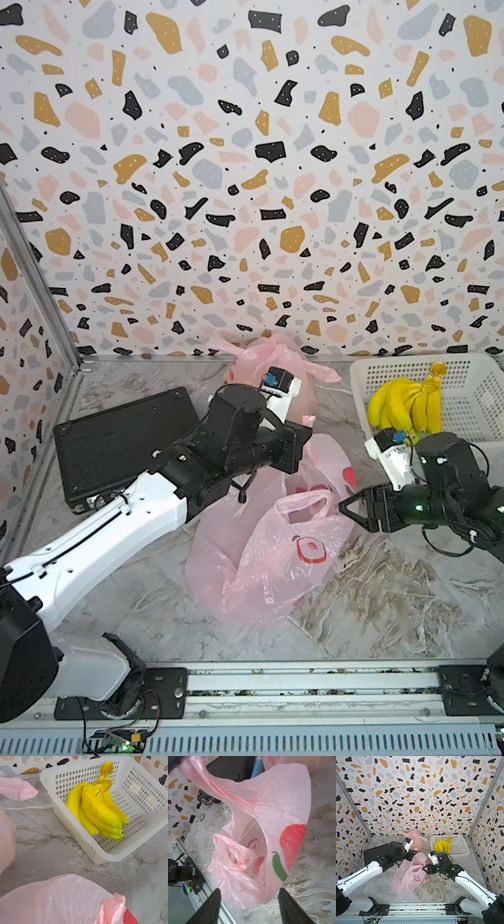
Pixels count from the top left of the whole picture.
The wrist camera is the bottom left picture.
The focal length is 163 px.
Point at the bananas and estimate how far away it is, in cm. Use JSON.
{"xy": [98, 810], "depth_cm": 37.6}
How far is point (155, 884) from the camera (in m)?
0.45
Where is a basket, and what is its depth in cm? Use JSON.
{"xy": [143, 789], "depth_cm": 55.6}
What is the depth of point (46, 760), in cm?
53.0
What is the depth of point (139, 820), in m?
0.56
